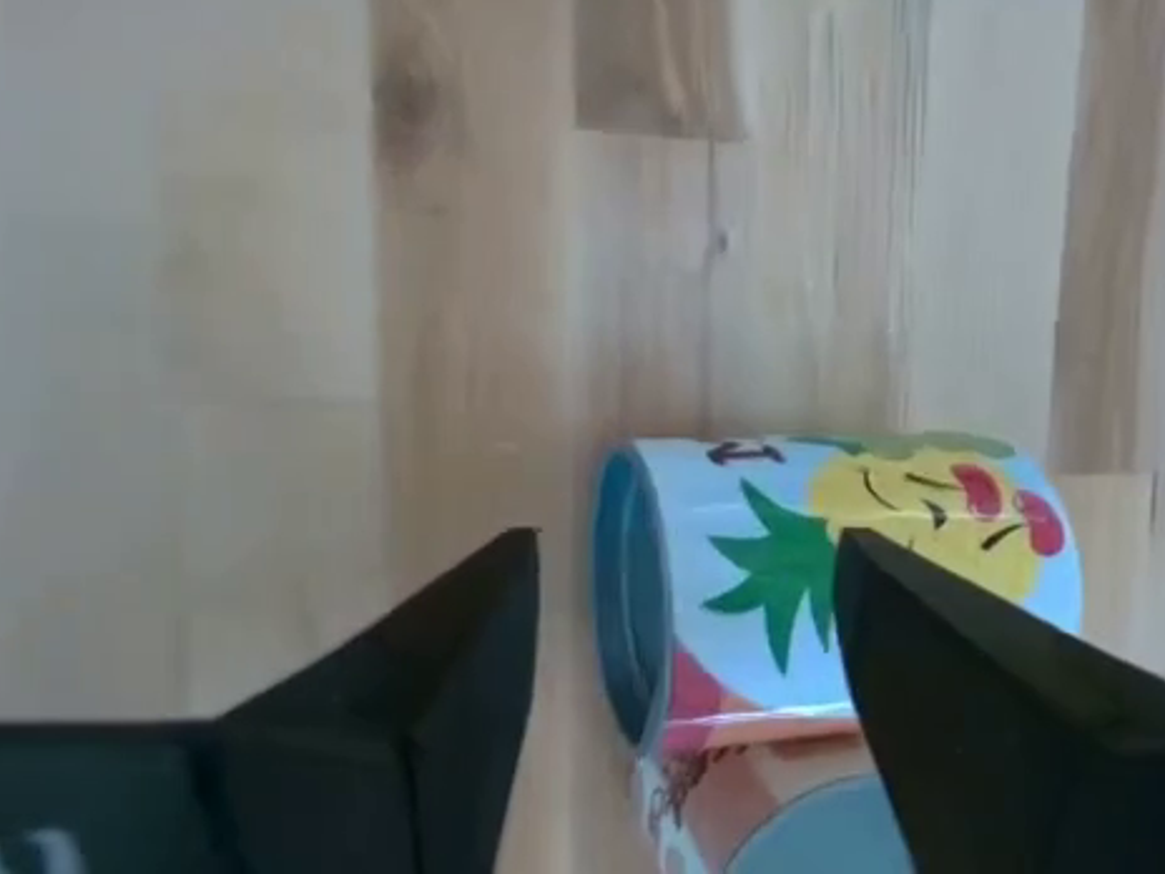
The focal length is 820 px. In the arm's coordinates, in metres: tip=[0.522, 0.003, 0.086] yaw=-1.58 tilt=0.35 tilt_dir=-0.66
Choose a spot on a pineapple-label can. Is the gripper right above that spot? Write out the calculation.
Pineapple-label can: pixel (741, 553)
Where the gripper would land: (582, 473)
Error right in the image ≈ 0.018 m
Error up in the image ≈ -0.006 m
Image right, in the arm's axes = (cos(yaw), sin(yaw)) = (cos(-1.58), sin(-1.58)) = (-0.009, -1.000)
Image up, in the arm's axes = (-sin(yaw), cos(yaw)) = (1.000, -0.009)
Move = error right * image right + error up * image up = 0.018 * (-0.009, -1.000) + (-0.006) * (1.000, -0.009) = (-0.006, -0.018) m
Target = tip + move = (0.522, 0.003) + (-0.006, -0.018) = (0.516, -0.015) m
Distance to move = sqrt((-0.006)^2 + (-0.018)^2) = 0.019 m
Lined up (within 0.02 m)? 0.019 < 0.02, so yes
